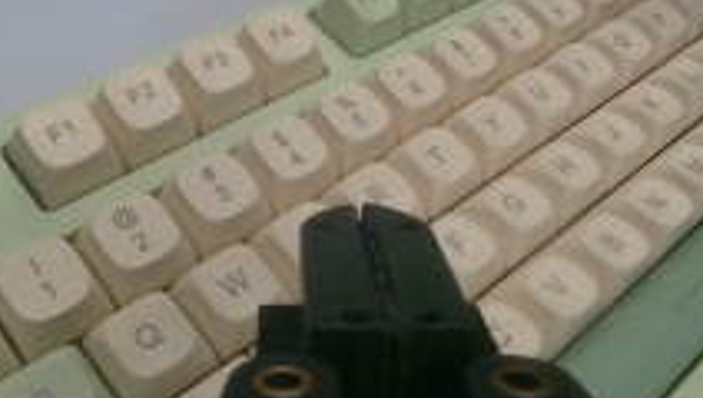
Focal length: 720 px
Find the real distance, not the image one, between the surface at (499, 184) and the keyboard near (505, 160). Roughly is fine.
0.01 m
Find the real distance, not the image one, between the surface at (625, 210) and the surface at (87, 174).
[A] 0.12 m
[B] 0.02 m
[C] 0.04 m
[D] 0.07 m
[A]
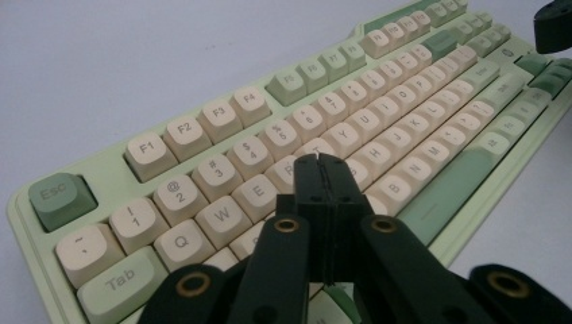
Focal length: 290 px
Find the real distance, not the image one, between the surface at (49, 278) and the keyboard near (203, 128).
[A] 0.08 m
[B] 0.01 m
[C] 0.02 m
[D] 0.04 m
[A]
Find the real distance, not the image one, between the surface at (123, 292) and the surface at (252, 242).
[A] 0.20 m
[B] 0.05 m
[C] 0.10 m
[B]
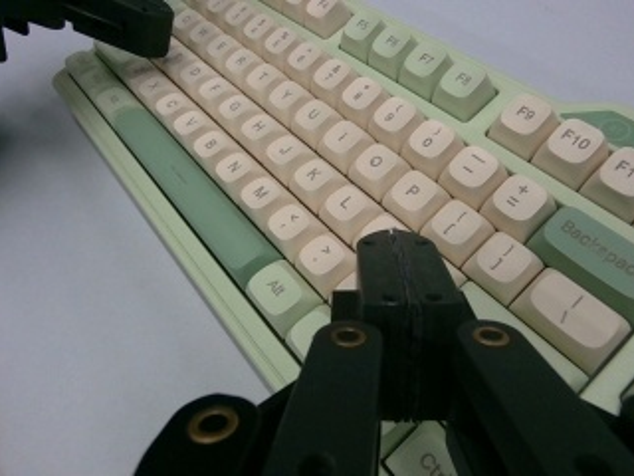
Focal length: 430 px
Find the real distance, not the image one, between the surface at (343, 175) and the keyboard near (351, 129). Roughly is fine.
0.02 m
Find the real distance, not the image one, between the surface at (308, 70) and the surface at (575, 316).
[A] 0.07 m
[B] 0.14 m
[B]
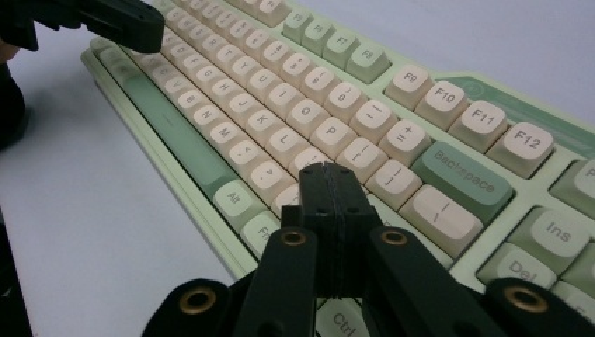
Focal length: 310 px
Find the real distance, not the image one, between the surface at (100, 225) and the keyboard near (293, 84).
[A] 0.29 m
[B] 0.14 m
[B]
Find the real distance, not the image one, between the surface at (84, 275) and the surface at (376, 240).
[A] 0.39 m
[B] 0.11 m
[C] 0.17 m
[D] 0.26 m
[C]
